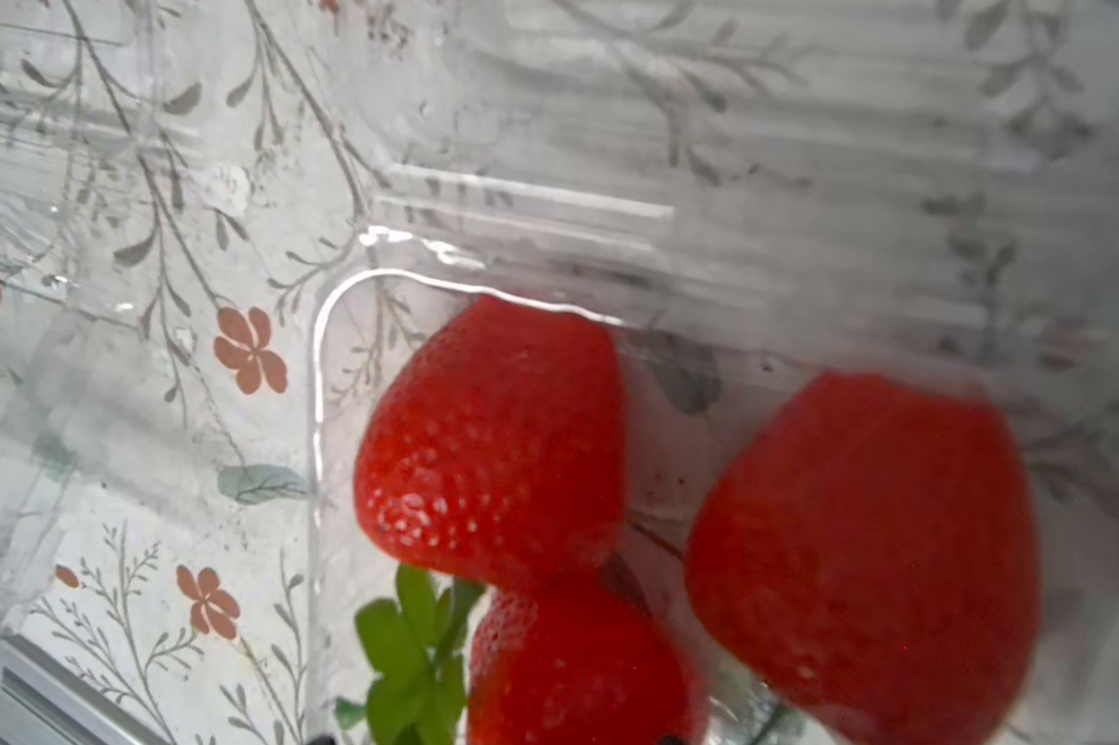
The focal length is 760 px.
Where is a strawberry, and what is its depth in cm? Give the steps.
Position in the image: (489, 481)
Opposite edges: (373, 415), (624, 471)
Size in the image = sqrt((624 - 373)**2 + (471 - 415)**2) = 257 px
Physical size ~ 3.6 cm
Depth = focal length * physical size / size in the image = 760 * 3.6 / 257 = 10.6 cm
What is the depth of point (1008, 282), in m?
0.098
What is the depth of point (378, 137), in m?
0.129
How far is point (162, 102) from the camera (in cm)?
14.6
